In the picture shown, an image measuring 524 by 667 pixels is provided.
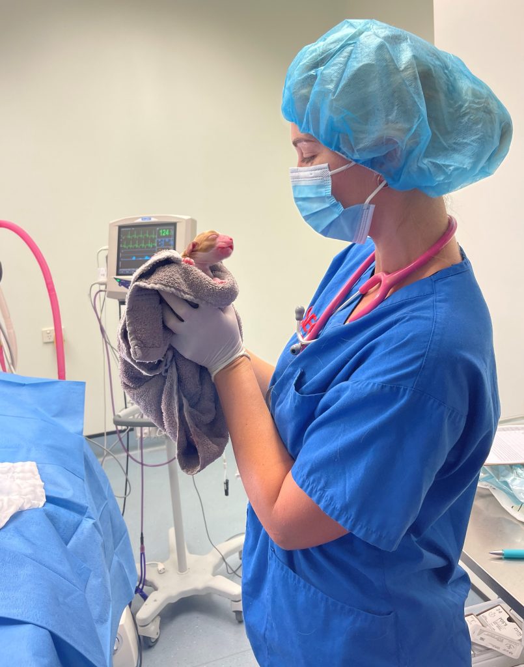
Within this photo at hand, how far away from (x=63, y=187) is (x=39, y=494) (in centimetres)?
199

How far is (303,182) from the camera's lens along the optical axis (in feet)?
2.51

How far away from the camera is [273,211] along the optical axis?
3068 mm

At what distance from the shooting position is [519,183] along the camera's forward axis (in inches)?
58.1

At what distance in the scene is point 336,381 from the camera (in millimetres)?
713

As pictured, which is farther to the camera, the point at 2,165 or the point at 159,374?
the point at 2,165

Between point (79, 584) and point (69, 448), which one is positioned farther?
point (69, 448)

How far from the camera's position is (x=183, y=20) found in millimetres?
2688

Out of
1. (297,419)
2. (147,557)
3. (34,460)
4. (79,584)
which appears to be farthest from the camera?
(147,557)

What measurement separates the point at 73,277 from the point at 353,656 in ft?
8.03

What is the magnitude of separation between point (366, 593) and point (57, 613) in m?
0.54

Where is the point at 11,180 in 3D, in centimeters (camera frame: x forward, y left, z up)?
(254, 131, 80)

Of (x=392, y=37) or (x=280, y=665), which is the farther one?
(x=280, y=665)

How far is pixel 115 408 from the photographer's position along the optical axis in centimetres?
290

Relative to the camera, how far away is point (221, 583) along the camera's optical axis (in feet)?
5.79

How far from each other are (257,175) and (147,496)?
1.95 m

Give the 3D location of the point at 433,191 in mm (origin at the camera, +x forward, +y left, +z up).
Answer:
(691, -243, 202)

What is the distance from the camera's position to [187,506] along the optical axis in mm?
2426

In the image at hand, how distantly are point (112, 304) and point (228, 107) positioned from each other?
134cm

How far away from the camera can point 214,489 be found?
2.55 meters

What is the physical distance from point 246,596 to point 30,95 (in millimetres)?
2604

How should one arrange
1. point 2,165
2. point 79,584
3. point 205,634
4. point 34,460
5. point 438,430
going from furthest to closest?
point 2,165
point 205,634
point 34,460
point 79,584
point 438,430

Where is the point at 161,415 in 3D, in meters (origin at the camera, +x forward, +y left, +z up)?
(0.87, 0.18, -0.15)
